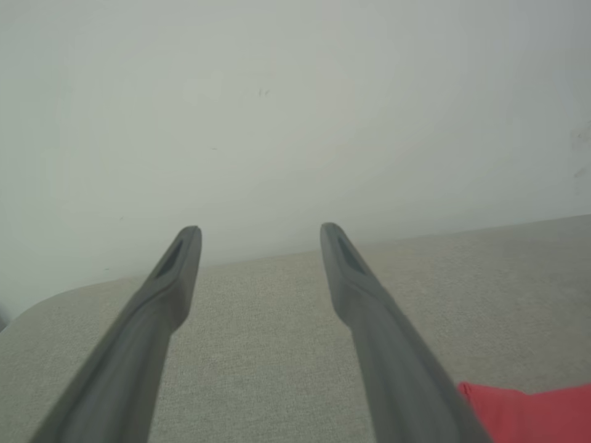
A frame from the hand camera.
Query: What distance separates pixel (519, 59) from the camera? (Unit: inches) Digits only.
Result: 24.3
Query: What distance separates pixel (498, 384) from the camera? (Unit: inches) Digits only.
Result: 10.2
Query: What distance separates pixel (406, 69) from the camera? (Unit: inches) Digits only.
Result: 23.0
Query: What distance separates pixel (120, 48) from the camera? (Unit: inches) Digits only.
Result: 19.2
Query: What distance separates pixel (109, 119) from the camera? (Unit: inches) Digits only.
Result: 20.7
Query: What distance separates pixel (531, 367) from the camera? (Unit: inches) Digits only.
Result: 10.6
